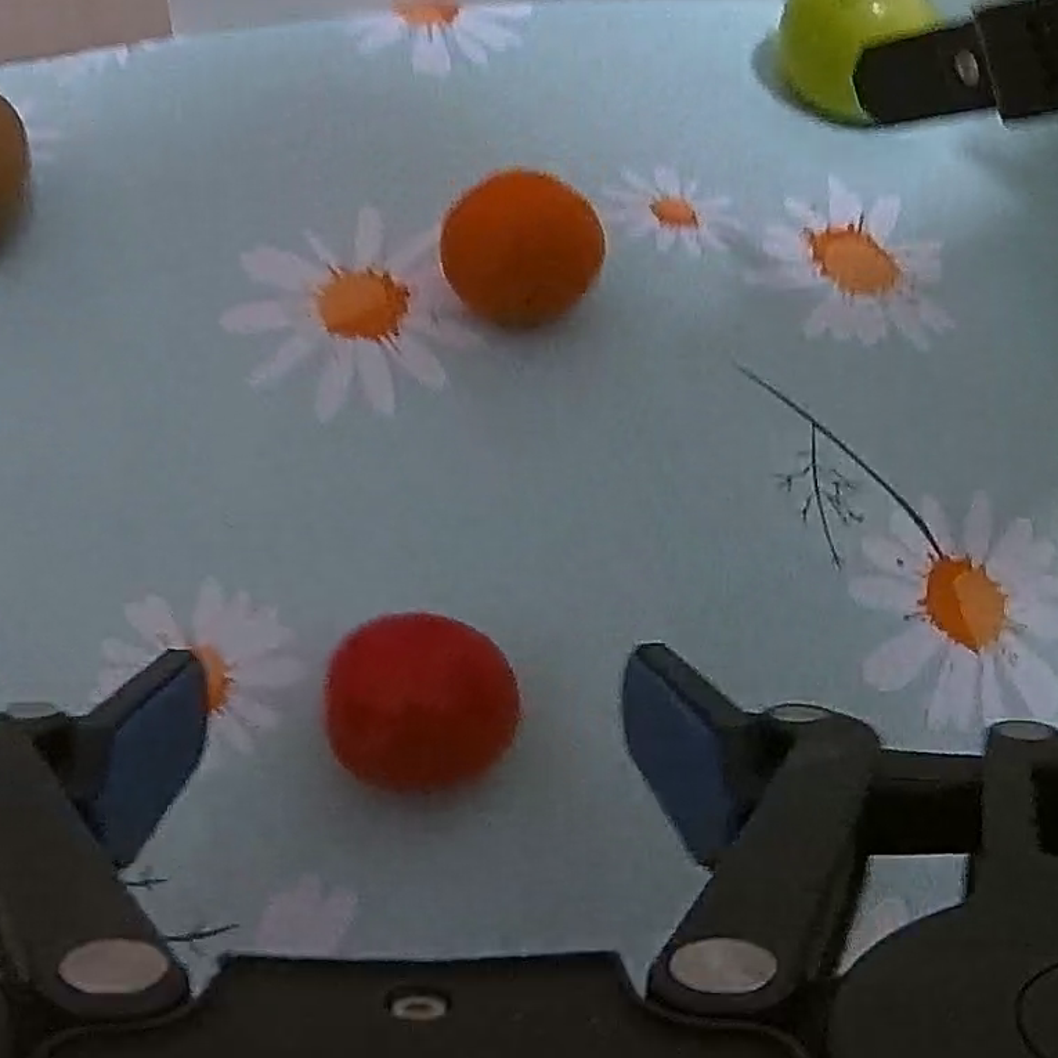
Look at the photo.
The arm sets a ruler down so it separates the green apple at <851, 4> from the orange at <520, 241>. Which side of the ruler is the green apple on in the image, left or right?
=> Right.
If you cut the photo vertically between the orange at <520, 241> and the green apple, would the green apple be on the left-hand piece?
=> No.
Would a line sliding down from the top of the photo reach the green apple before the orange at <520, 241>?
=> Yes.
